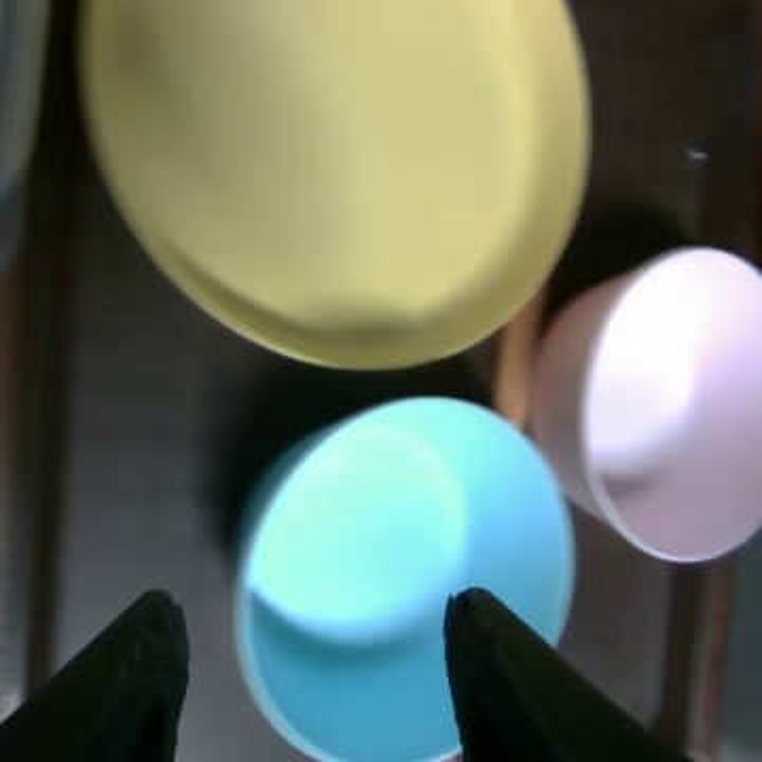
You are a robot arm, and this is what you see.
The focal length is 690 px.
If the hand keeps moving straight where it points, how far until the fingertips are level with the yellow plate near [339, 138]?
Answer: approx. 18.8 cm
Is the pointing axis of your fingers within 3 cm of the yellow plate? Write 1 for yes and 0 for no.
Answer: 0
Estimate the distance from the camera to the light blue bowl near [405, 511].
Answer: approx. 26.1 cm
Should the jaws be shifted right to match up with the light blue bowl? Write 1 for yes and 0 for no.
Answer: 1
